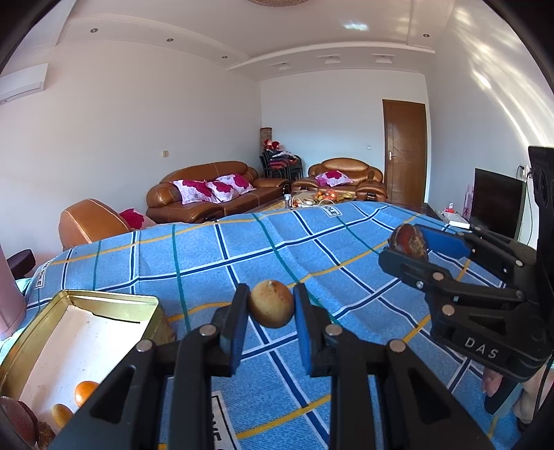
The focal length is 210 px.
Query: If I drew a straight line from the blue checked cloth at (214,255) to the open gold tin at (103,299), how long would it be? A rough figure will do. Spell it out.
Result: Eighteen centimetres
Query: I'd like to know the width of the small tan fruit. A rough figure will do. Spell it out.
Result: Two centimetres
